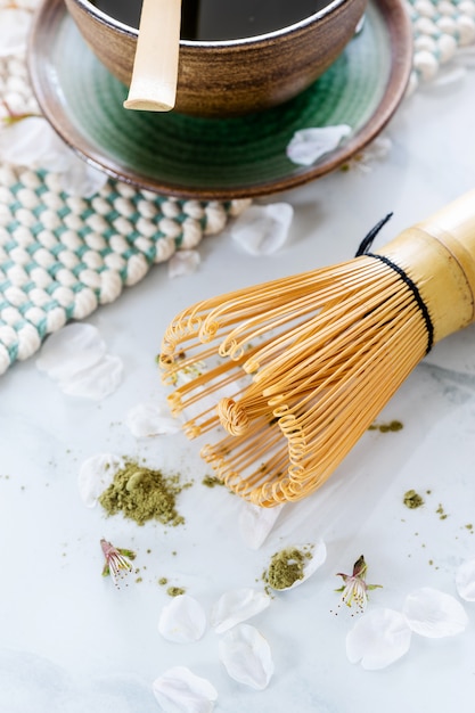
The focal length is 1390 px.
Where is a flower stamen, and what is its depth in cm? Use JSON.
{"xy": [116, 562], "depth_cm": 35.7}
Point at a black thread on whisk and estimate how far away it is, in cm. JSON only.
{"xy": [401, 273], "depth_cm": 35.9}
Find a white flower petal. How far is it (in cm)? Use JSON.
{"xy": [71, 351], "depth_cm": 38.4}
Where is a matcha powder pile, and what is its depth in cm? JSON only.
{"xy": [142, 496], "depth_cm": 36.6}
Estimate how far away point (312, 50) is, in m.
0.360
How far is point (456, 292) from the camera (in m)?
0.361
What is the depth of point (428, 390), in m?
0.377
